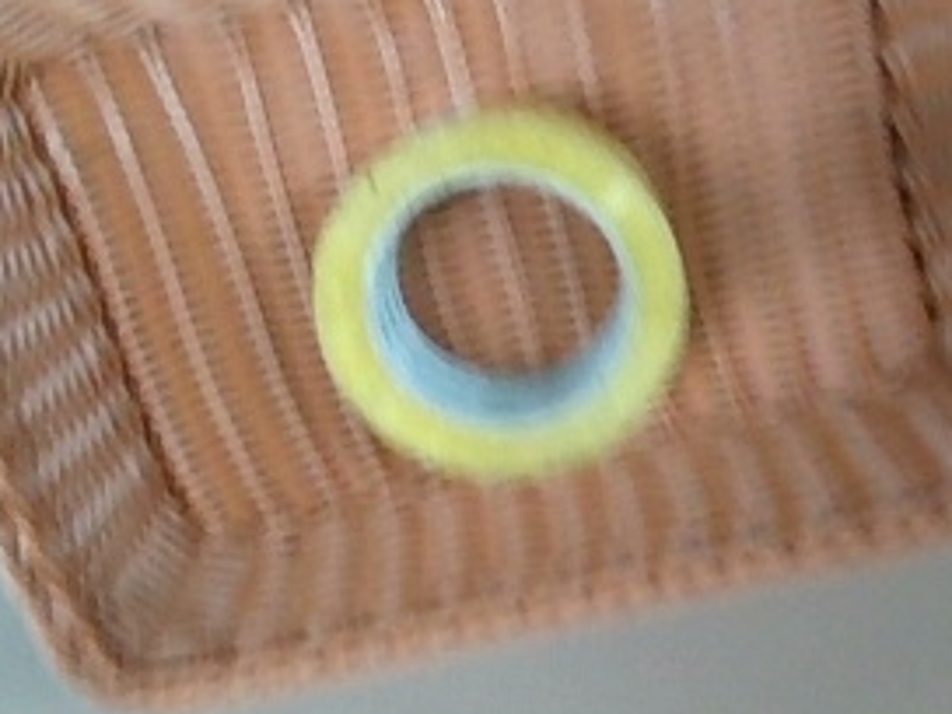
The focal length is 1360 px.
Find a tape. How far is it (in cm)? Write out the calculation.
Pixel: (358, 323)
Edge pixels: (318, 339), (680, 255)
Apparent span = √((680 − 318)² + (339 − 255)²) = 372 px
Actual span ≈ 11.3 cm
Depth = focal length × actual span / apparent span = 1360 × 11.3 / 372 = 41.3 cm
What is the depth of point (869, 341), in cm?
47.3
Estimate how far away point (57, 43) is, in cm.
42.6
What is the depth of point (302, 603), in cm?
45.3
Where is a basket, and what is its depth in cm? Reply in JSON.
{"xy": [929, 194], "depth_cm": 44.9}
